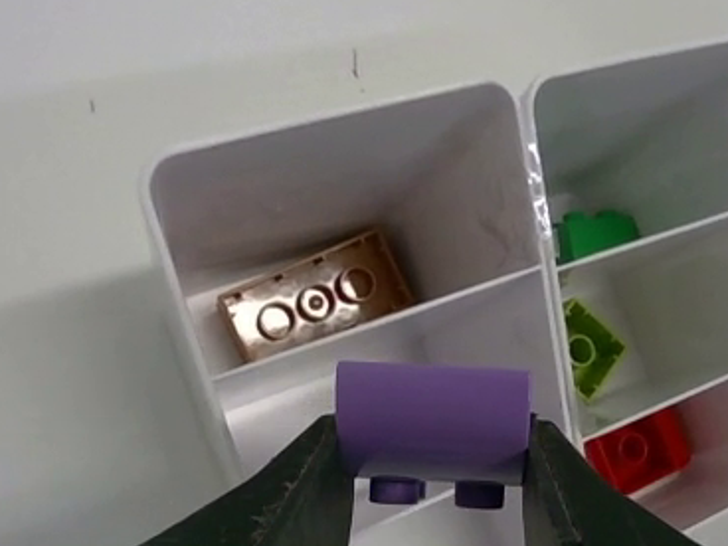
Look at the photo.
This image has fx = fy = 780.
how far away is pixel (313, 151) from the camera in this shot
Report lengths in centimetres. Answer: 20.6 centimetres
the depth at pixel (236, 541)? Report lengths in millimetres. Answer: 88 millimetres
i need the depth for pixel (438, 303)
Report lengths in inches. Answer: 8.1 inches
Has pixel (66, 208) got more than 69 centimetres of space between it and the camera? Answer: No
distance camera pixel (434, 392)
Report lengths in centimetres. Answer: 12.6 centimetres
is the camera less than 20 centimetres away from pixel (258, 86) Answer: No
